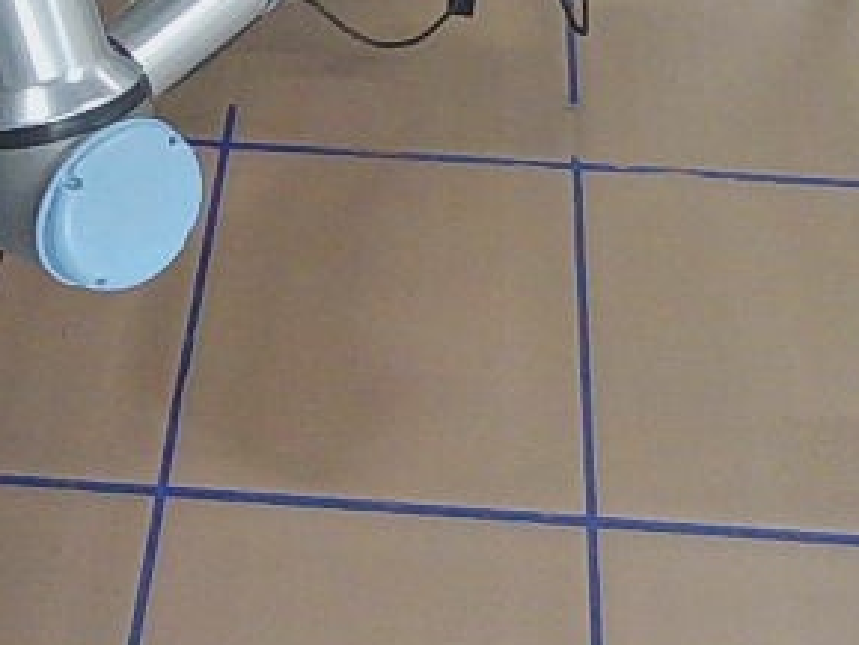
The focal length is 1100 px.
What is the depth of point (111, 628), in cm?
95.4
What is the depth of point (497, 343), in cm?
110.9
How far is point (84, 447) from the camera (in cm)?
104.7
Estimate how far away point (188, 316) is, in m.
1.126
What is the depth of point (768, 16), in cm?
136.8
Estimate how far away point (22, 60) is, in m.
0.675
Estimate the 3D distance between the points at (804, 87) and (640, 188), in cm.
25.9
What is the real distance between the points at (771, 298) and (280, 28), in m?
0.648
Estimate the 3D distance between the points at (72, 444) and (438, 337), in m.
0.371
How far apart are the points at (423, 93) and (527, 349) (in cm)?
34.7
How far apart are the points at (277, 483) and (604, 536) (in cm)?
30.3
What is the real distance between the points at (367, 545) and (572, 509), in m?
0.191
